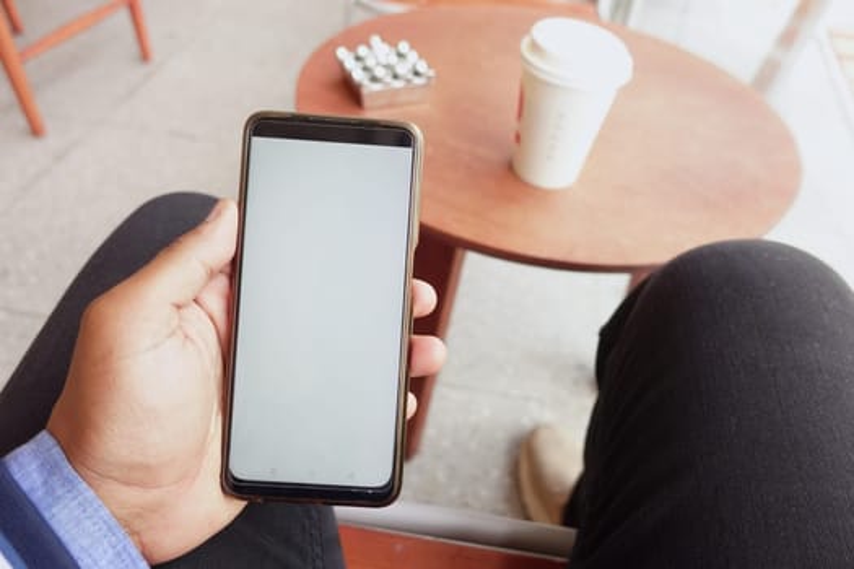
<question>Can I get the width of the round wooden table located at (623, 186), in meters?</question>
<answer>0.438 m</answer>
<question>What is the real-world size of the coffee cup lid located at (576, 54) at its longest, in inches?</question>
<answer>3.3 in</answer>
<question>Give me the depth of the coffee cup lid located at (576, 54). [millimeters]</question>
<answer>627 mm</answer>
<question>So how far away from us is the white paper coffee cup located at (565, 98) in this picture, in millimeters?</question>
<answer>643 mm</answer>
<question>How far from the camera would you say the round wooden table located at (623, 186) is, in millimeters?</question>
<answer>754 mm</answer>
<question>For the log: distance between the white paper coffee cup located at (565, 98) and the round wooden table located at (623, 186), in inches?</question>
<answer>5.6 in</answer>
